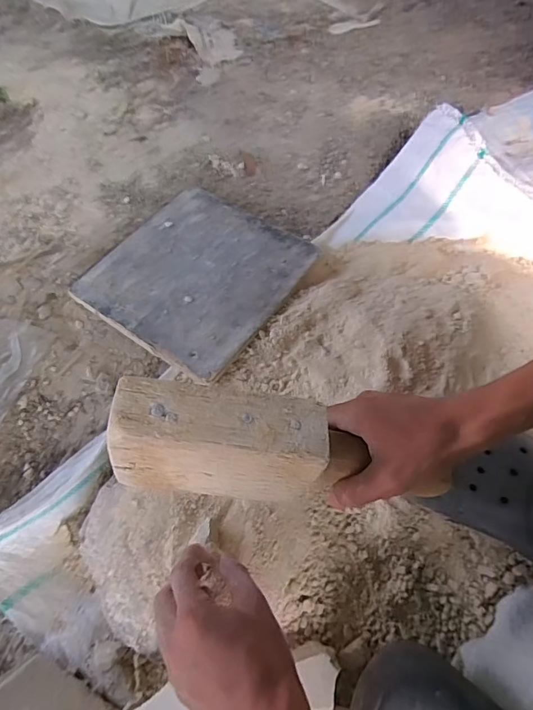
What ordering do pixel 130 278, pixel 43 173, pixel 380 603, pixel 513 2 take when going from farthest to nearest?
pixel 513 2 → pixel 43 173 → pixel 130 278 → pixel 380 603

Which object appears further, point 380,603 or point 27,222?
point 27,222

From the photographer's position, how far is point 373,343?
0.511 metres

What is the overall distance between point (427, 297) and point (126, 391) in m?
0.408

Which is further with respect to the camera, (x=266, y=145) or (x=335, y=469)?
(x=266, y=145)

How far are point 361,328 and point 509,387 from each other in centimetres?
22.5

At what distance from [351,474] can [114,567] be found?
0.236 meters

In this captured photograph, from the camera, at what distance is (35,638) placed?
1.385 ft

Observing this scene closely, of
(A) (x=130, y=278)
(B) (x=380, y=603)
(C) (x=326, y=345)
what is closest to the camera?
(B) (x=380, y=603)

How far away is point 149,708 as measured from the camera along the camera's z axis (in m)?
0.347

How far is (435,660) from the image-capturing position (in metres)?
0.383

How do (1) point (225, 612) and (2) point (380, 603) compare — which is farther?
(2) point (380, 603)

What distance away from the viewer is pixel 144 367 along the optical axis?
55.9 cm

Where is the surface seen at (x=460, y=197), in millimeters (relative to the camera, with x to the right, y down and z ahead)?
(283, -230, 656)

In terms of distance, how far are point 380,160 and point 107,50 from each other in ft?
1.680

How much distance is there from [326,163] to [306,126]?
88 millimetres

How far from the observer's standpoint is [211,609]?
0.319 meters

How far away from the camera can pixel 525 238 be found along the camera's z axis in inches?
25.46

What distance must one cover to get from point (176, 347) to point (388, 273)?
0.291 metres

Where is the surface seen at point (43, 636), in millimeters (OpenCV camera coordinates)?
(-209, 264, 422)

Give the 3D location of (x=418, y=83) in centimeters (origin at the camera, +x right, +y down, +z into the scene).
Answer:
(26.9, -48.0, 79.5)

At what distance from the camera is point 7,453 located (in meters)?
0.497

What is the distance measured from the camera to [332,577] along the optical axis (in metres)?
0.441
